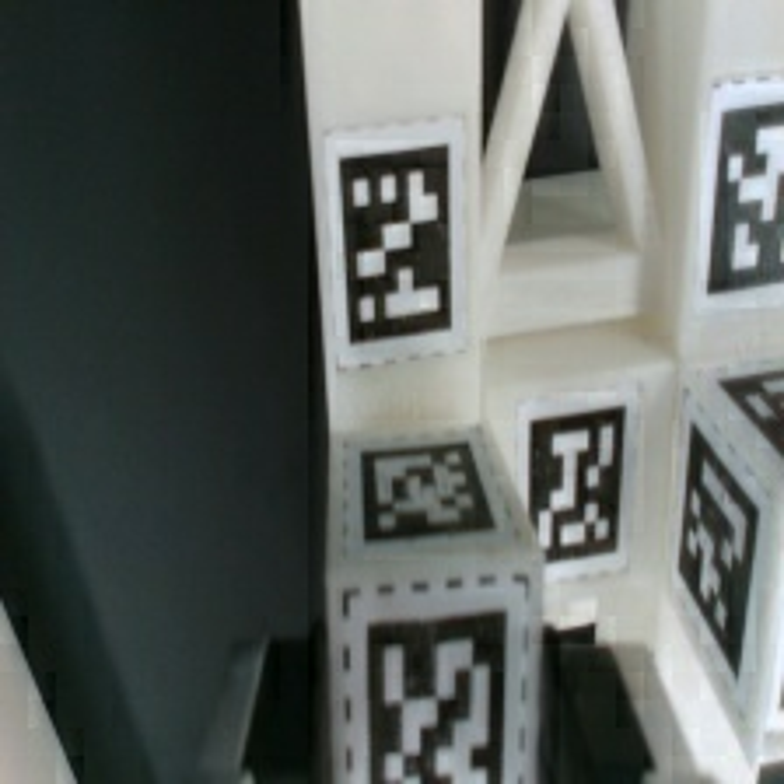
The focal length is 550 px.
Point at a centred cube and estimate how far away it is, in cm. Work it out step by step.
Pixel: (435, 568)
Endpoints: (330, 605), (537, 605)
Span in the image = 537 - 330 = 207 px
Real span ≈ 2.8 cm
Distance = focal length × real span / span in the image = 550 × 2.8 / 207 = 7.4 cm
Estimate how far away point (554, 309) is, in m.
0.121
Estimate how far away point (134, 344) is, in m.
0.208
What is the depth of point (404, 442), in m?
0.113
